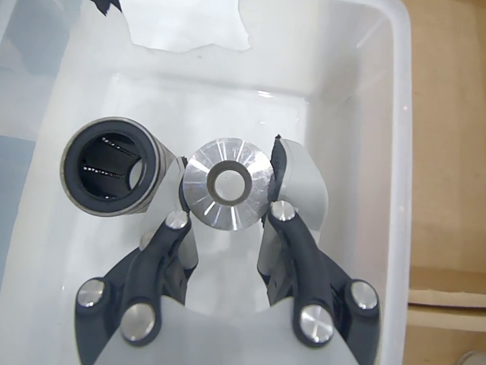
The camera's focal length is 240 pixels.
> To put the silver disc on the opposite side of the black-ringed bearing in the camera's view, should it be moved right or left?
left
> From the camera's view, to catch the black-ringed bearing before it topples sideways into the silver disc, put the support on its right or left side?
right
